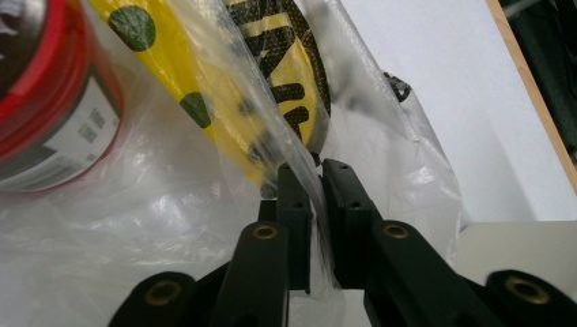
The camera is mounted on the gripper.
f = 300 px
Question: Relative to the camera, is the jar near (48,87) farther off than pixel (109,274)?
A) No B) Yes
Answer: A

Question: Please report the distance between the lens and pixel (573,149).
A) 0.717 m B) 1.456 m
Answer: B

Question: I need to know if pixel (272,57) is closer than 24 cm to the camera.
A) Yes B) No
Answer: A

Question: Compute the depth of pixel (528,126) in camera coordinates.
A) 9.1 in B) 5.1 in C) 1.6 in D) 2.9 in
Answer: A

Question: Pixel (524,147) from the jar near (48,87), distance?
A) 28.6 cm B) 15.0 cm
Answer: A

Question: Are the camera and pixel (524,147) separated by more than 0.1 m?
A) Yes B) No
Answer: A

